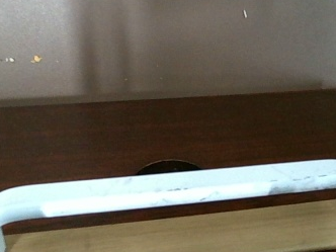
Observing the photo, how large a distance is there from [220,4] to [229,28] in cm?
1.9

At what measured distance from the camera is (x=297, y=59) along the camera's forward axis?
12.09 inches

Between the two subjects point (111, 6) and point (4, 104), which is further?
point (4, 104)

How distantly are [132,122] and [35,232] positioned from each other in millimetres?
110

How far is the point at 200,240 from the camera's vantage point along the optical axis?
16.7 centimetres

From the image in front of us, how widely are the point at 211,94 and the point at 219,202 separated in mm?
136

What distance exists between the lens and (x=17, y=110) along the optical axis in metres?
0.28

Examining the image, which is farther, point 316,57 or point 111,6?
point 316,57

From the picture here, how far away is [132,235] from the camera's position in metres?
0.17

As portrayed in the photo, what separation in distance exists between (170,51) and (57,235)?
0.538 feet

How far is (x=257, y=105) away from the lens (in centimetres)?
28.7

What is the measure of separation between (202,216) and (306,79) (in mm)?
186

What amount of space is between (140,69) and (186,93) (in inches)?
1.64

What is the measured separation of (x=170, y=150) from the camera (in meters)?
0.23

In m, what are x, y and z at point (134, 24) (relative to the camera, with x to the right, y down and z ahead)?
(-0.024, -0.071, 0.276)

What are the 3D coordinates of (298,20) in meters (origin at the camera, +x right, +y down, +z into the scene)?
(0.099, -0.080, 0.292)

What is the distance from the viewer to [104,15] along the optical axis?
0.886 feet

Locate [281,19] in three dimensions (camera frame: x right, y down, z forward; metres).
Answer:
(0.085, -0.080, 0.290)

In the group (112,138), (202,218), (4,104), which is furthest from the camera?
(4,104)

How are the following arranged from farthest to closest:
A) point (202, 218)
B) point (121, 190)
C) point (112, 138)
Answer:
point (112, 138), point (202, 218), point (121, 190)

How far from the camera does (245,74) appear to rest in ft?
1.00

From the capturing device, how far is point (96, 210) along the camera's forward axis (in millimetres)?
151

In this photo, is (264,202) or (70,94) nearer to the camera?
(264,202)
